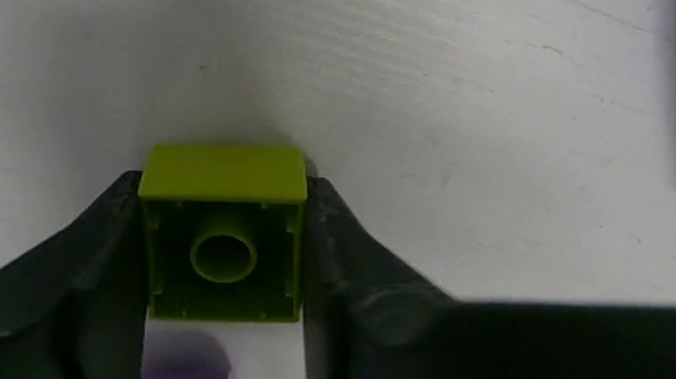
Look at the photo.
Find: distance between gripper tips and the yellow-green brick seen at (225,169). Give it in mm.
12 millimetres
